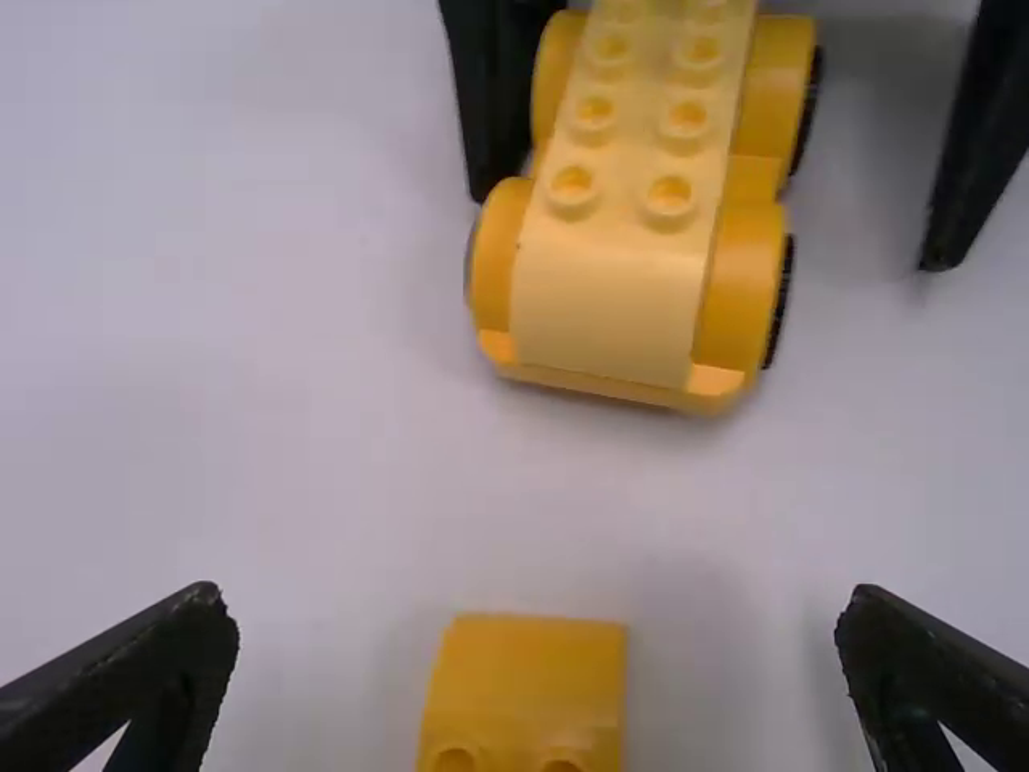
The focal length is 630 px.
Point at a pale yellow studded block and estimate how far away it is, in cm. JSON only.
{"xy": [616, 240], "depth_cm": 10.5}
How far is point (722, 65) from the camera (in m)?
0.114
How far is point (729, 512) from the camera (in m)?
0.124
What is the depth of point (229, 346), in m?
0.162
